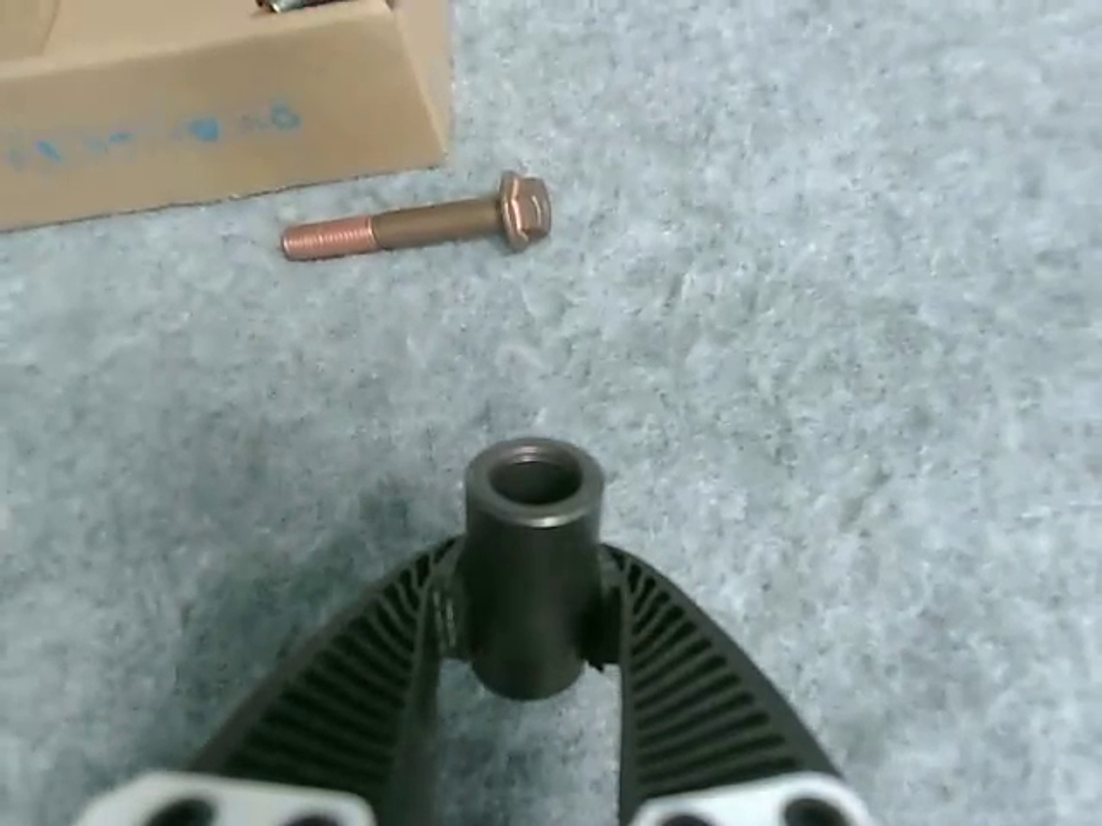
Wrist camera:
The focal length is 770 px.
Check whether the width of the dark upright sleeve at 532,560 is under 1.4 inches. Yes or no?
yes
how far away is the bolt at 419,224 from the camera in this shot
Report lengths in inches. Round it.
8
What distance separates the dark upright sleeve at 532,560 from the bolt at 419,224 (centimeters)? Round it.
13
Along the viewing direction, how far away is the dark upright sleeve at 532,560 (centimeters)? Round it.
11
